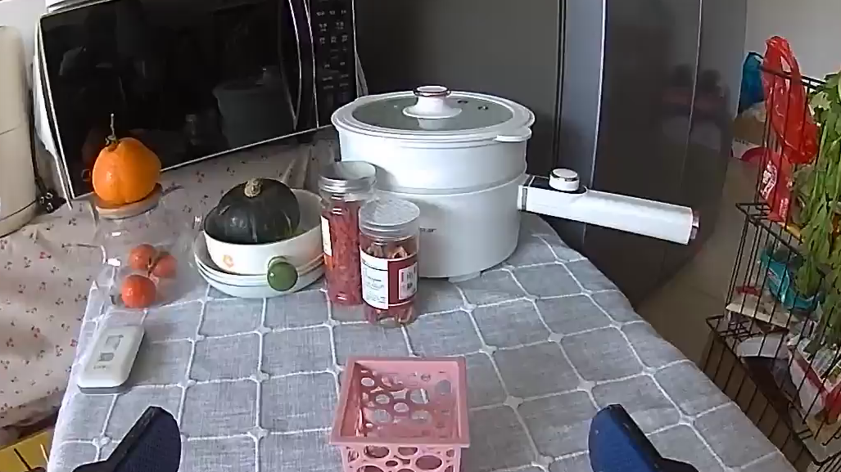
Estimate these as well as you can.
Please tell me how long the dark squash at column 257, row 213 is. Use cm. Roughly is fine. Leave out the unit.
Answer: 10
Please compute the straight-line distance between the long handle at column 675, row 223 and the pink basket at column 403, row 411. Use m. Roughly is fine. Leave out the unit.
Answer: 0.36
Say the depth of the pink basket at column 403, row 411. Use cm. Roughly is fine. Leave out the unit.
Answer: 34
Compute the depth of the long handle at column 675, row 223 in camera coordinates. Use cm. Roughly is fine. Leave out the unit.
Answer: 48
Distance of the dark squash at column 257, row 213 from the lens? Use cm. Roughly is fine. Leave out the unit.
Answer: 54
